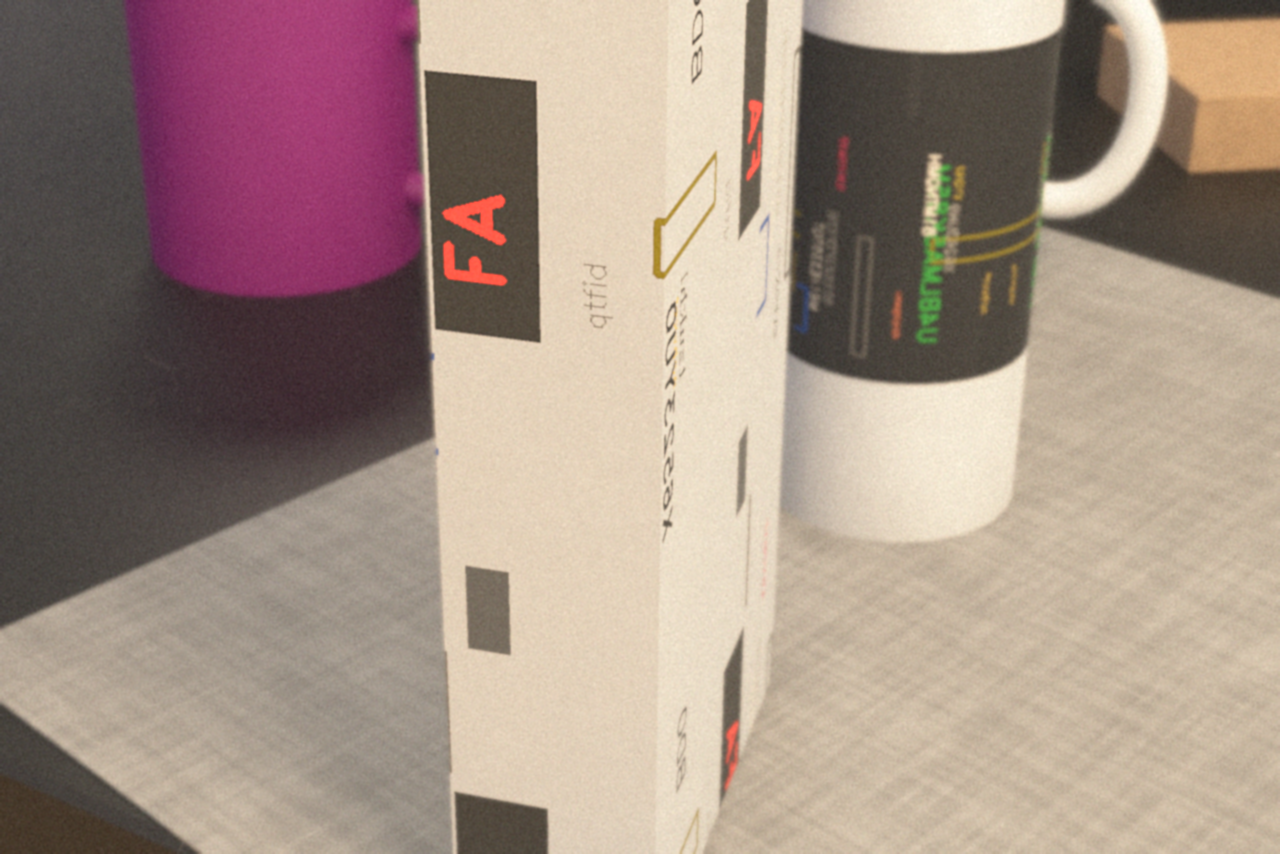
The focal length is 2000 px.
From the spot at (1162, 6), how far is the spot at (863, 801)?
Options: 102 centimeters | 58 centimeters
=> 58 centimeters
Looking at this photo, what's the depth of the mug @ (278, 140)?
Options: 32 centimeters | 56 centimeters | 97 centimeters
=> 56 centimeters
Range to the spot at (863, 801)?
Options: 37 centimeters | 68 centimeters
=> 37 centimeters
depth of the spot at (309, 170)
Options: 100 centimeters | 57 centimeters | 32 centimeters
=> 57 centimeters
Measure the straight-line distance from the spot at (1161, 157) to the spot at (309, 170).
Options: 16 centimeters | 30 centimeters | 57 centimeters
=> 30 centimeters
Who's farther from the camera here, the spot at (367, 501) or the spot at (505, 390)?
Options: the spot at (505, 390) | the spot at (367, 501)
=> the spot at (367, 501)
